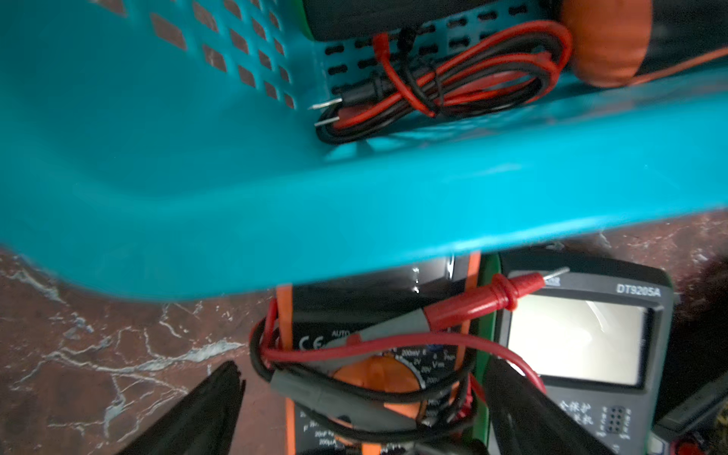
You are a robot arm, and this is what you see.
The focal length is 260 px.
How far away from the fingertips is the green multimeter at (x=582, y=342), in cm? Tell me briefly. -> Roughly 10.4cm.
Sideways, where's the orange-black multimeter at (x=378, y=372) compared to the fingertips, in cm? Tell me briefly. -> Roughly 0.6cm to the right.
